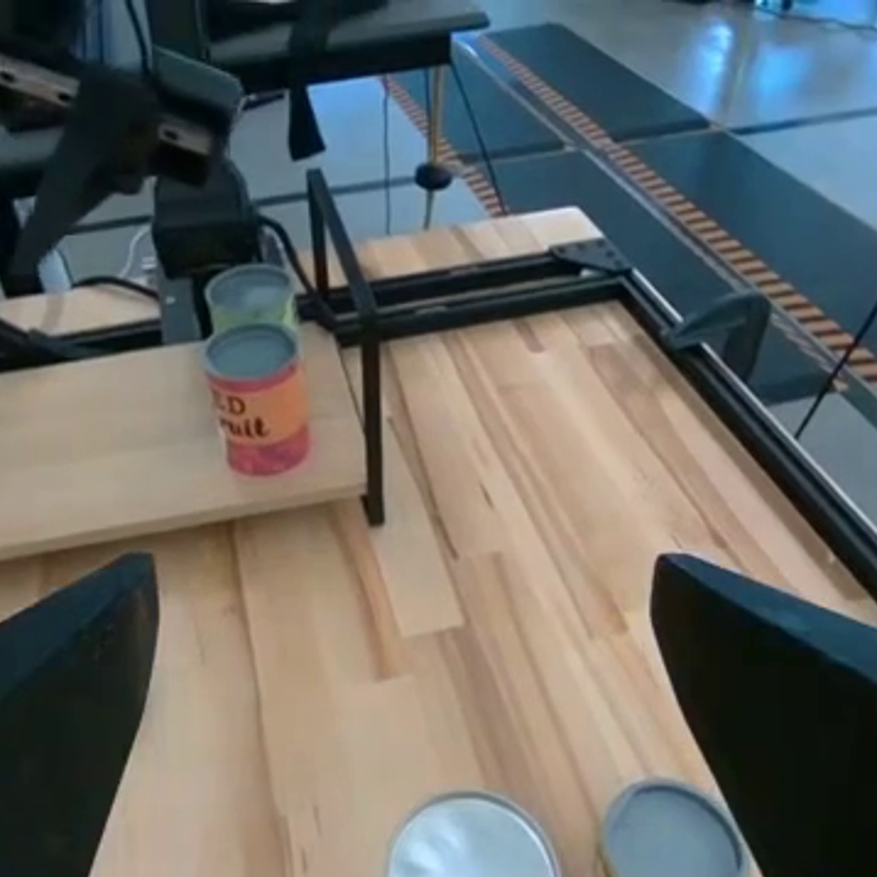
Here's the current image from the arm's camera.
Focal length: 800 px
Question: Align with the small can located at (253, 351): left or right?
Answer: Left.

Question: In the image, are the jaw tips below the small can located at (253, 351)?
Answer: Yes.

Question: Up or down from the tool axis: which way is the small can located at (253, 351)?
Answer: Down.

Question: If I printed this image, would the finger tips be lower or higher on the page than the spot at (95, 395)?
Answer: Lower.

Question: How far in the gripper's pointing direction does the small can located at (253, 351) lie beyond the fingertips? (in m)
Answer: 0.418 m.

